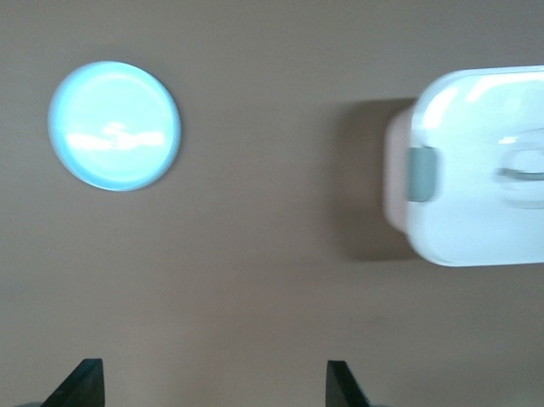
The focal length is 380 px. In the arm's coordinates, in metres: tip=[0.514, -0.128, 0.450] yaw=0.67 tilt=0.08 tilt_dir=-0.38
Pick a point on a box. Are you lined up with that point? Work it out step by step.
Box: pixel (470, 166)
Going straight down, the gripper lands at: (221, 234)
Gap right in the image ~ 0.304 m
Gap up in the image ~ 0.097 m
Image right, in the arm's axes = (cos(yaw), sin(yaw)) = (cos(0.67), sin(0.67)) = (0.784, 0.621)
Image up, in the arm's axes = (-sin(yaw), cos(yaw)) = (-0.621, 0.784)
Move = gap right * image right + gap up * image up = 0.304 * (0.784, 0.621) + 0.097 * (-0.621, 0.784) = (0.178, 0.265) m
Target = tip + move = (0.514, -0.128) + (0.178, 0.265) = (0.692, 0.137) m
Length of the move = sqrt(0.178**2 + 0.265**2) = 0.319 m
Lined up (within 0.02 m)? 0.319 >= 0.02, so no
